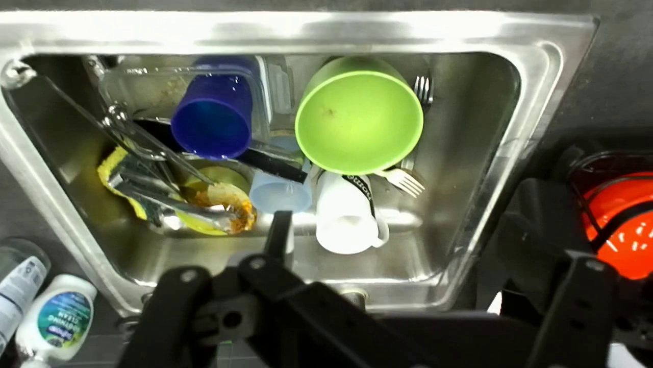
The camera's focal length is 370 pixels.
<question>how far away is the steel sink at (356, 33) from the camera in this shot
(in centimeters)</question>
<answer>The camera is 30.2 centimeters from the steel sink at (356, 33).</answer>
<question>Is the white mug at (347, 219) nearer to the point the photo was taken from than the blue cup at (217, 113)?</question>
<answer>No.</answer>
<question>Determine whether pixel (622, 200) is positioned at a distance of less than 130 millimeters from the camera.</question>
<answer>No.</answer>
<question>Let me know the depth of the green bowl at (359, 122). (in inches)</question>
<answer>The green bowl at (359, 122) sits about 18.8 inches away.</answer>
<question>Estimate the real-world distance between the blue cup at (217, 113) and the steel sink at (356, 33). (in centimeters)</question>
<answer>It's about 19.2 centimeters.</answer>
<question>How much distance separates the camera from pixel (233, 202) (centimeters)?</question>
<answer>About 56.5 centimeters from the camera.</answer>
